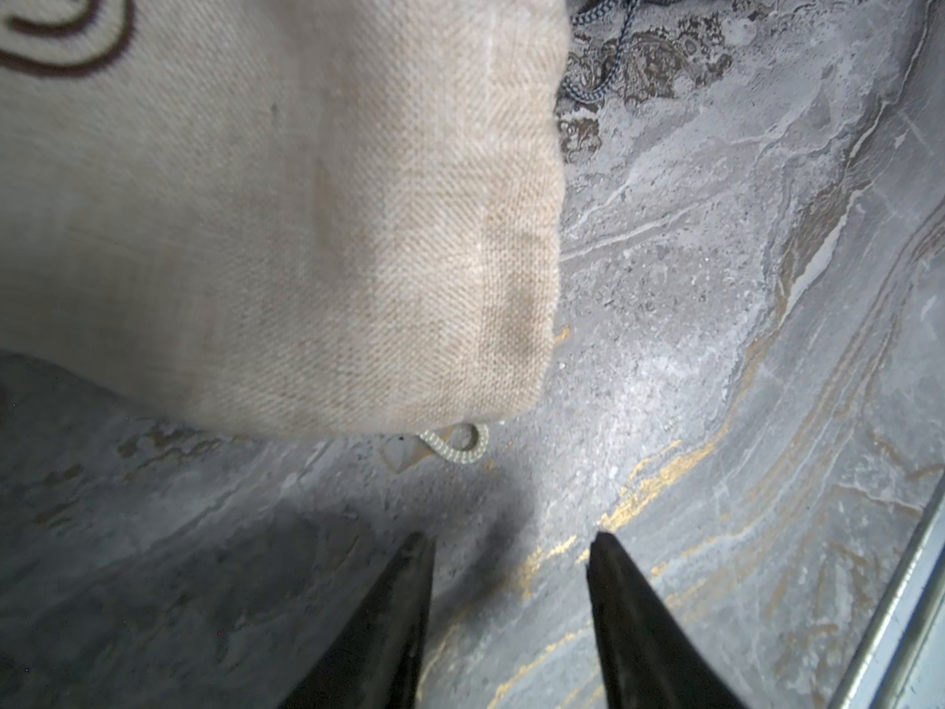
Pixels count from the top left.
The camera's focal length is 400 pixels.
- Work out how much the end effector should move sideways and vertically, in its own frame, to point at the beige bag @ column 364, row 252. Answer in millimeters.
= 28 to the left and 68 up
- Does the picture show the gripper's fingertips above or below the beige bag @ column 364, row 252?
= below
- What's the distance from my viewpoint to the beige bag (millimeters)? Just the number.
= 73
